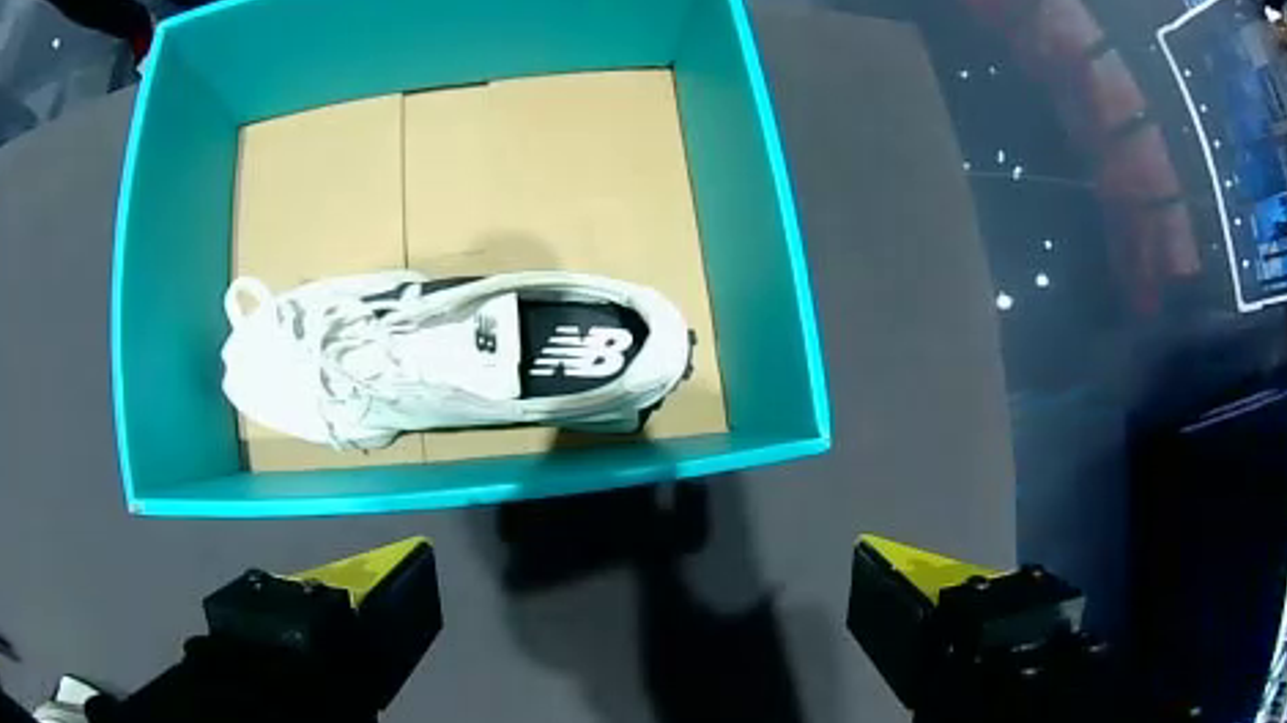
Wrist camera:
Q: With the camera turned upside down around its lens axis, which side of the insole at pixel [581, 346] would the shoe at pixel [354, 360] be on, left or right?
A: Right.
Q: Between the shoe at pixel [354, 360] and the insole at pixel [581, 346], which would max() with key set to pixel x return, the shoe at pixel [354, 360] or the insole at pixel [581, 346]?
A: The insole.
